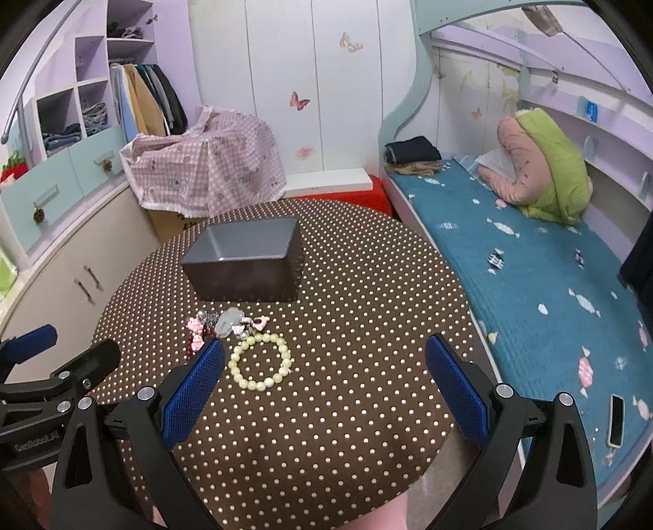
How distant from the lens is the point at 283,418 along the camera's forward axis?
0.661ft

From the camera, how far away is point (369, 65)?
1.162 metres

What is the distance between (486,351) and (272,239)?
60.2 cm

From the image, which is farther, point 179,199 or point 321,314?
point 179,199

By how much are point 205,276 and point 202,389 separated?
0.777 feet

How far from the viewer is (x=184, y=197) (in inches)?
35.42

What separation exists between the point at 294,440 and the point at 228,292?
19.9 cm

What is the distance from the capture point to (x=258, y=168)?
4.017 ft

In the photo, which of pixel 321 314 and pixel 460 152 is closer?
pixel 321 314

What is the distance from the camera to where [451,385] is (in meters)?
0.080

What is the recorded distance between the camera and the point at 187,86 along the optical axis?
1.109m

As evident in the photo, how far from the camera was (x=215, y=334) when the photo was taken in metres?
0.280

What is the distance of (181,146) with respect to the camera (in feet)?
2.664

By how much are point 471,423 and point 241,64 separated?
179.8 cm

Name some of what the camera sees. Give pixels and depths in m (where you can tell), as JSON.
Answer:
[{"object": "charms", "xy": [240, 332], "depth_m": 0.275}, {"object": "cream bead bracelet", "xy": [261, 362]}, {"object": "tin", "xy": [244, 261], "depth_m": 0.274}, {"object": "bed", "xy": [530, 285], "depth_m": 0.637}]

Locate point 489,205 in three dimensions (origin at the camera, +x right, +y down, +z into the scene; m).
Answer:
(0.853, -0.338, 1.055)

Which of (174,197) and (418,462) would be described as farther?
(174,197)

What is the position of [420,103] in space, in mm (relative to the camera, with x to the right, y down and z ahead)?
(637, -1092, 1283)
